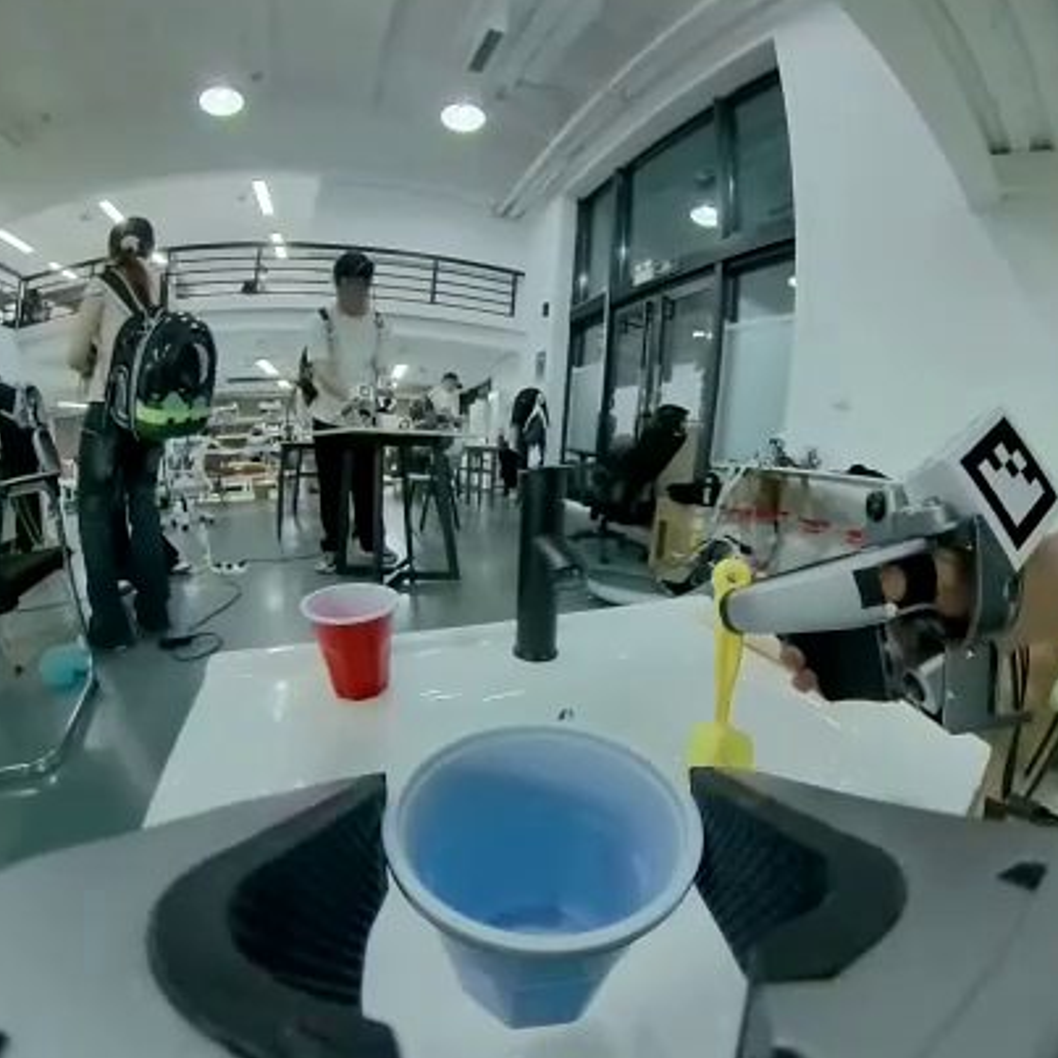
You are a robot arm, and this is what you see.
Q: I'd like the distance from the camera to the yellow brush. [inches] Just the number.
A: 7.5
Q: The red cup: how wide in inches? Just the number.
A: 2.2
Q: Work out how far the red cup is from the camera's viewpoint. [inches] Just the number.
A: 11.1
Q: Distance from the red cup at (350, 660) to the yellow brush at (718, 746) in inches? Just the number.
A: 10.1
